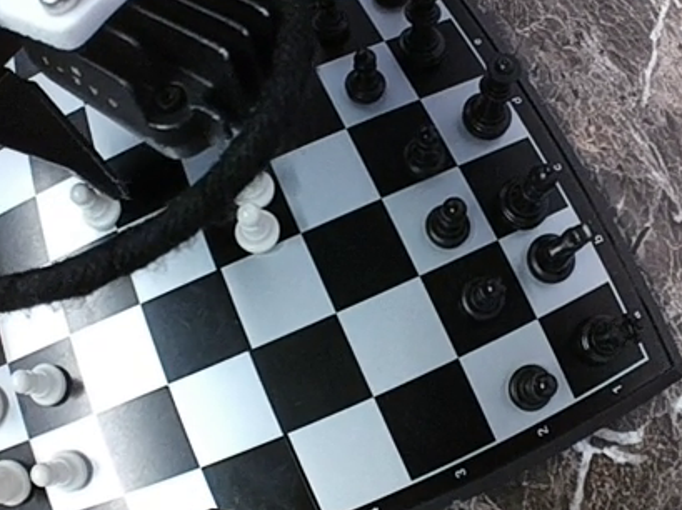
How far away does the white plastic chessmen at pixel (255,224) sit from the point where this was shot?

Approx. 19.8 centimeters.

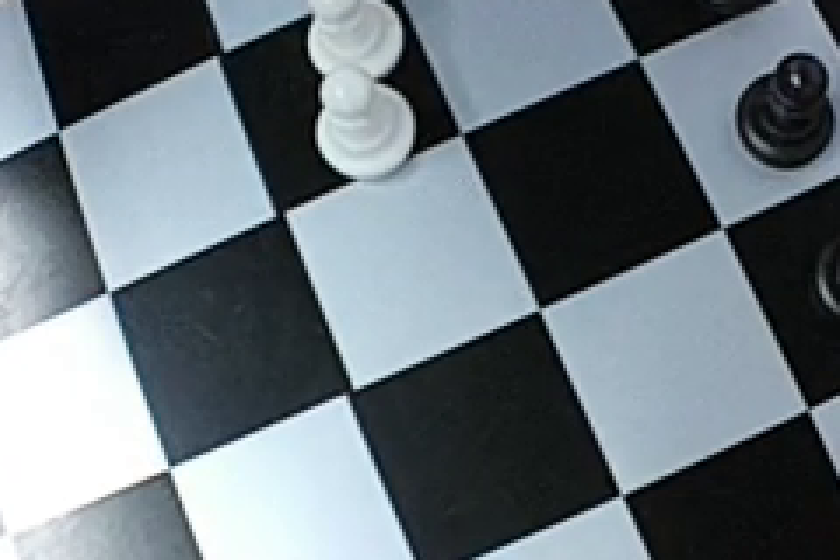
How far away does the white plastic chessmen at pixel (365,127) sit from the point where this was shot?

Approx. 18.9 centimeters.

